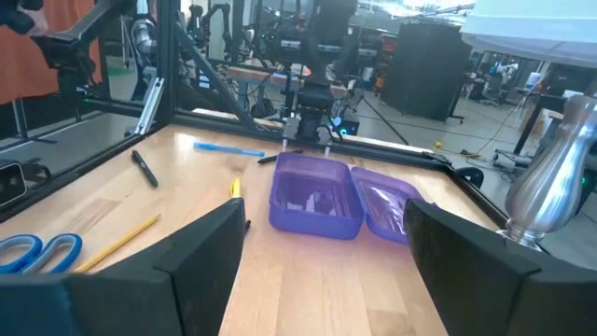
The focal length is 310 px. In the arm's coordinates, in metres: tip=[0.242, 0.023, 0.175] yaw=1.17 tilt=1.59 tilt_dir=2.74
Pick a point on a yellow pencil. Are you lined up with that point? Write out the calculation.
Yellow pencil: at (142, 228)
Going straight down, the gripper lands: below the picture
Offset right in the picture ≈ -0.176 m
Offset up in the picture ≈ 0.226 m
Picture right, in the arm's axes = (cos(yaw), sin(yaw)) = (cos(1.17), sin(1.17)) = (0.390, 0.921)
Picture up, in the arm's axes = (-sin(yaw), cos(yaw)) = (-0.921, 0.390)
Move = offset right × picture right + offset up × picture up = -0.176 × (0.390, 0.921) + 0.226 × (-0.921, 0.390) = (-0.277, -0.074) m
Target = tip + move = (0.242, 0.023) + (-0.277, -0.074) = (-0.035, -0.051) m
Length of the move = √((-0.277)² + (-0.074)²) = 0.287 m
Lined up (within 0.02 m)? 0.287 ≥ 0.02, so no
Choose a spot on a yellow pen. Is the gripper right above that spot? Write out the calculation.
Yellow pen: at (235, 187)
Going straight down, the gripper lands: below the picture
Offset right in the picture ≈ -0.090 m
Offset up in the picture ≈ 0.363 m
Picture right, in the arm's axes = (cos(yaw), sin(yaw)) = (cos(1.17), sin(1.17)) = (0.390, 0.921)
Picture up, in the arm's axes = (-sin(yaw), cos(yaw)) = (-0.921, 0.390)
Move = offset right × picture right + offset up × picture up = -0.090 × (0.390, 0.921) + 0.363 × (-0.921, 0.390) = (-0.369, 0.059) m
Target = tip + move = (0.242, 0.023) + (-0.369, 0.059) = (-0.127, 0.082) m
Length of the move = √((-0.369)² + 0.059²) = 0.374 m
Lined up (within 0.02 m)? 0.374 ≥ 0.02, so no
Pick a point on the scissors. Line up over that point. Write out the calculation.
Scissors: at (30, 262)
Going straight down, the gripper lands: below the picture
Offset right in the picture ≈ -0.243 m
Offset up in the picture ≈ 0.143 m
Picture right, in the arm's axes = (cos(yaw), sin(yaw)) = (cos(1.17), sin(1.17)) = (0.390, 0.921)
Picture up, in the arm's axes = (-sin(yaw), cos(yaw)) = (-0.921, 0.390)
Move = offset right × picture right + offset up × picture up = -0.243 × (0.390, 0.921) + 0.143 × (-0.921, 0.390) = (-0.226, -0.168) m
Target = tip + move = (0.242, 0.023) + (-0.226, -0.168) = (0.016, -0.145) m
Length of the move = √((-0.226)² + (-0.168)²) = 0.282 m
Already lined up (within 0.02 m)? 0.282 ≥ 0.02, so no
